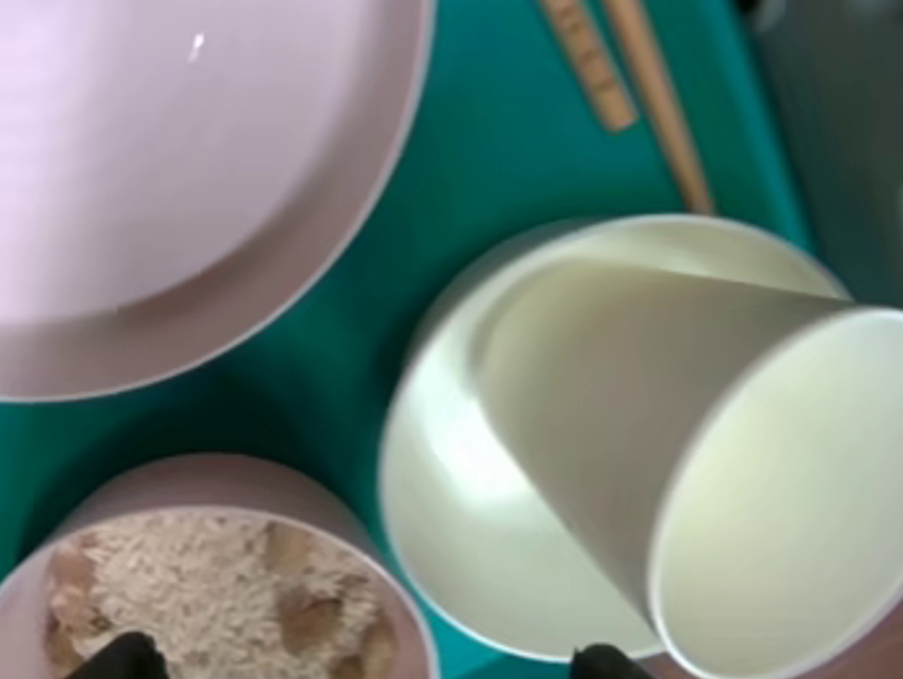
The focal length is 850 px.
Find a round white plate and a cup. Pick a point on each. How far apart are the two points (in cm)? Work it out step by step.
Round white plate: pixel (40, 116), depth ≈ 19.8 cm
Cup: pixel (799, 502), depth ≈ 17.3 cm
Difference in the image plane ≈ 18.7 cm
Depth difference = 19.8 - 17.3 = 2.5 cm
Total distance = sqrt(difference in the image plane^2 + depth difference^2) = sqrt(18.7^2 + 2.5^2) = 18.9 cm
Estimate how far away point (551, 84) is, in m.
0.21
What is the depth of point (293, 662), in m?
0.25
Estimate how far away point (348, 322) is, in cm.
22.8
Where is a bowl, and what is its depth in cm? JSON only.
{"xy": [197, 481], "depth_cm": 21.3}
